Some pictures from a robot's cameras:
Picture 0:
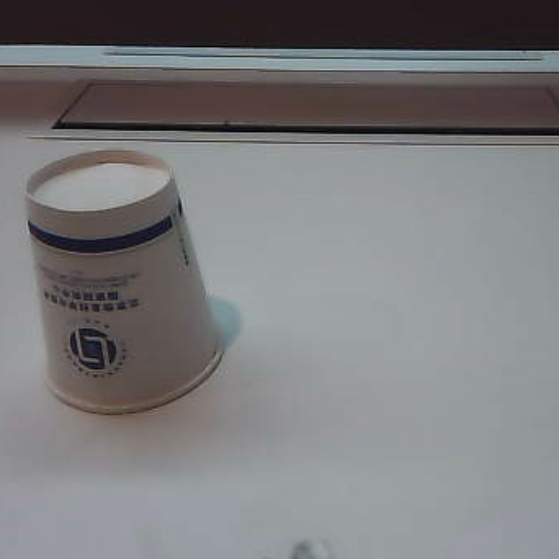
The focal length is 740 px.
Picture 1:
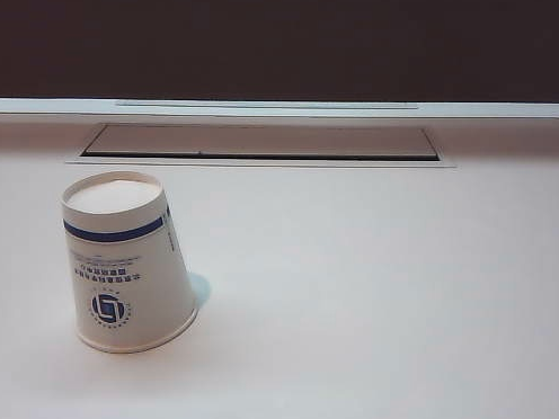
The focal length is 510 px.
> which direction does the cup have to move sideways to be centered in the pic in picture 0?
right
